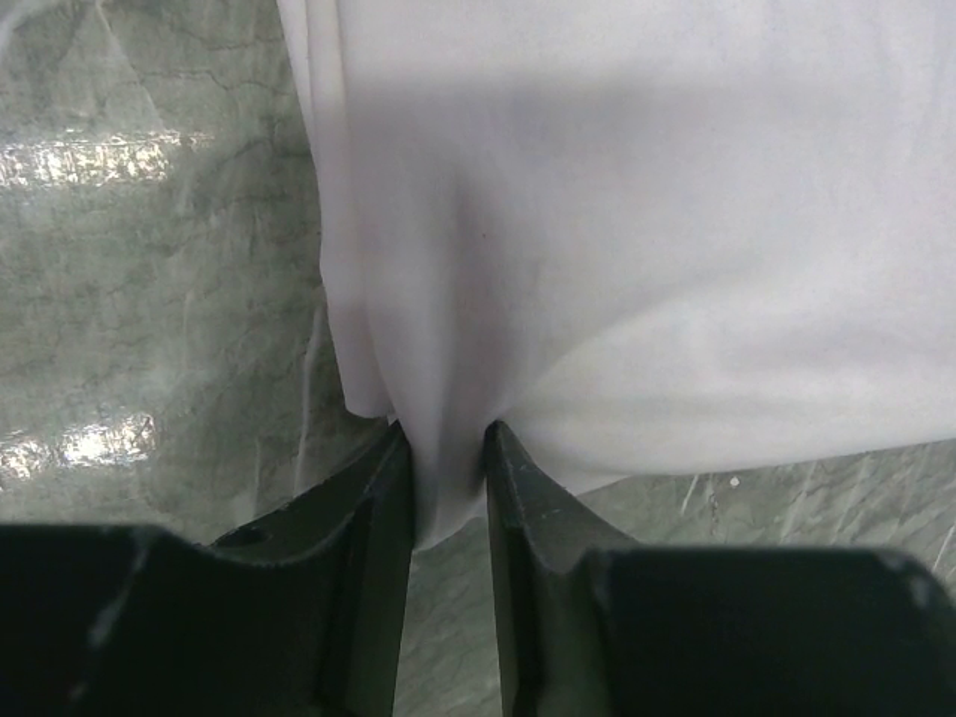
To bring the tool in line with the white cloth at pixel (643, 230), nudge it right.
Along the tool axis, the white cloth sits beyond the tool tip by 0.042 m.
